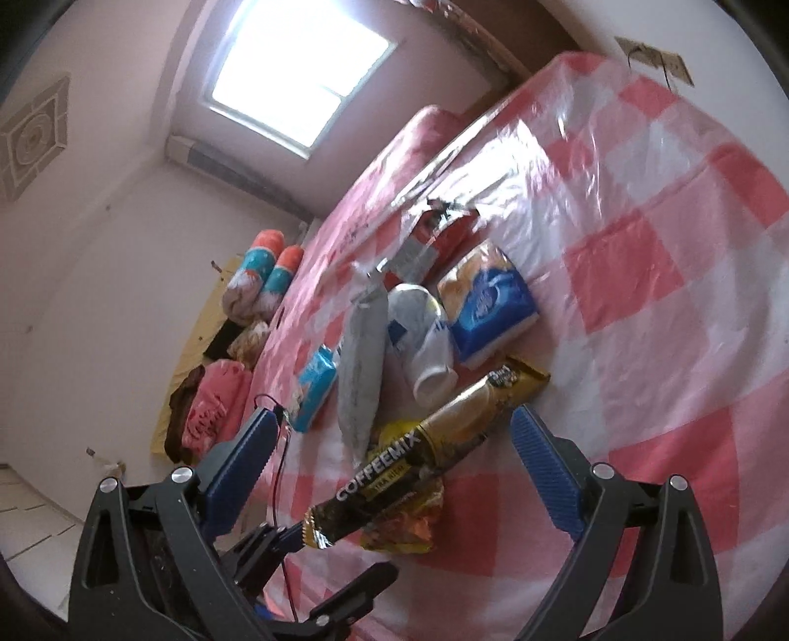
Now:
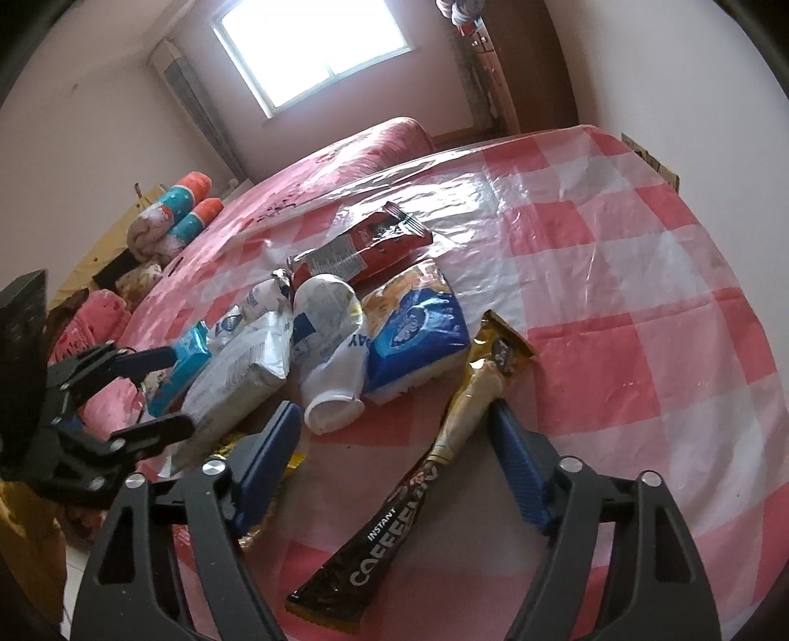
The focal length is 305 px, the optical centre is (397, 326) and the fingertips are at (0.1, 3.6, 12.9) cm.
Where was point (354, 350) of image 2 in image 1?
[439, 334]
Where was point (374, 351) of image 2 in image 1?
[459, 328]
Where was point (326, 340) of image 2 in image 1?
[416, 335]
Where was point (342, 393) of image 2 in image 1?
[437, 367]
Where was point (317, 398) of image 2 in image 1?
[420, 378]
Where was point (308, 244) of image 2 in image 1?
[388, 253]
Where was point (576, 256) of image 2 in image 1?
[585, 178]
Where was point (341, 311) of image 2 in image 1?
[422, 308]
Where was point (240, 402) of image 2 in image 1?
[372, 394]
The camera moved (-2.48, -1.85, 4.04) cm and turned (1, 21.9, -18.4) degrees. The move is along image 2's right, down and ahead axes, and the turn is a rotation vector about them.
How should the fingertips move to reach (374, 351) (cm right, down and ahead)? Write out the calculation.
In image 1: (459, 328)
Lens distortion: small
With the camera's turn undone = (459, 328) rotated by (-1, -21.9, 18.4) degrees = (338, 334)
Parallax in x = 338 - 374 = -36 px
Pixels from centre = 338 - 397 = -59 px
Depth = (focal length * move right - pixels from centre * move ahead) / parallax = (305 * (-2.48) - (-59) * 4.04) / (-36) = (-756.4 - (-238.36)) / (-36) = -518.04 / (-36) = 14.4 cm
Right of the camera = (x - centre x) * depth / focal length = (374 - 397) * 14.4 / 305 = -1.1 cm
Down from the camera = (y - centre y) * depth / focal length = (351 - 326) * 14.4 / 305 = 1.2 cm
From the fingertips = (right, down, depth) - fingertips = (-1.1, 1.2, 14.4) - (0.1, 3.6, 12.9) = (-1.2, -2.4, 1.5) cm
Between the fingers? no
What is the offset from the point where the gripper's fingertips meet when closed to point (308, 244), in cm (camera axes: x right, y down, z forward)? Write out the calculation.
In image 1: (388, 253)
Lens distortion: too large to triangulate
Estimated depth ≈ 30.5 cm
Right of the camera ≈ -9.5 cm
Down from the camera ≈ -8.7 cm
From the fingertips = (right, down, depth) - fingertips = (-9.5, -8.7, 30.5) - (0.1, 3.6, 12.9) = (-9.6, -12.3, 17.6) cm
Between the fingers? no
